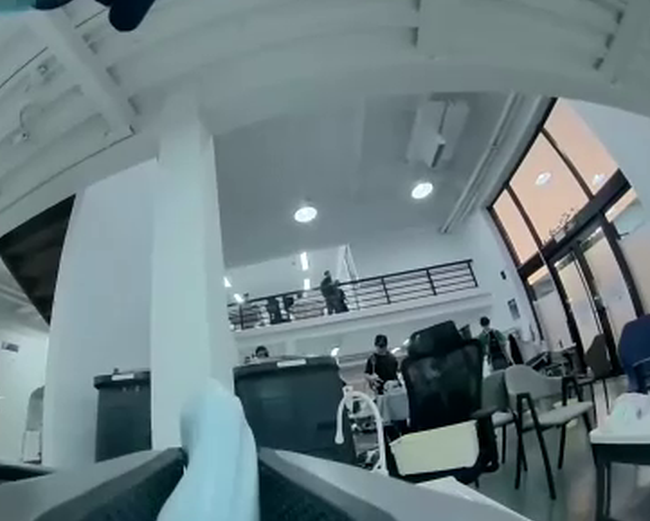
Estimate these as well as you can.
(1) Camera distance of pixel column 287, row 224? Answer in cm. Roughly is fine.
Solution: About 656 cm
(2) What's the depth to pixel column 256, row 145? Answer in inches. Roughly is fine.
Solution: About 185 in
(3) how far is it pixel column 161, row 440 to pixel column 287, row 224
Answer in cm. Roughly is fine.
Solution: About 618 cm
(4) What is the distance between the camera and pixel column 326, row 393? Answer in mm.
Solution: About 1167 mm
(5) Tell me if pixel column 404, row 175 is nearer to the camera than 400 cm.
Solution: No
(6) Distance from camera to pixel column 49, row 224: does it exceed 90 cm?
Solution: Yes
